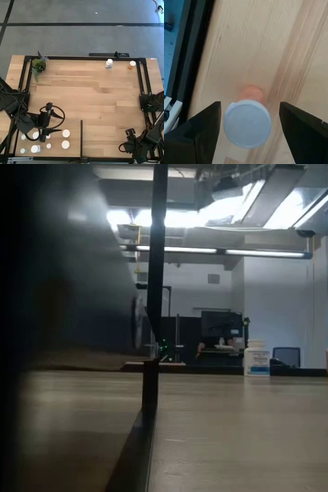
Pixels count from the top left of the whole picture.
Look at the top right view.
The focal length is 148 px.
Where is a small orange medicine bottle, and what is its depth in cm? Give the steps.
Location: (247, 122)
Edges: (223, 124), (267, 111)
Size in pixels = sqrt((267 - 223)^2 + (124 - 111)^2) = 46 px
Real size: about 2.5 cm
Depth = focal length * real size / size in pixels = 148 * 2.5 / 46 = 8.0 cm
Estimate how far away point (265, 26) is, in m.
0.128
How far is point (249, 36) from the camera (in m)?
0.131
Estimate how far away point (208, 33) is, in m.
0.138
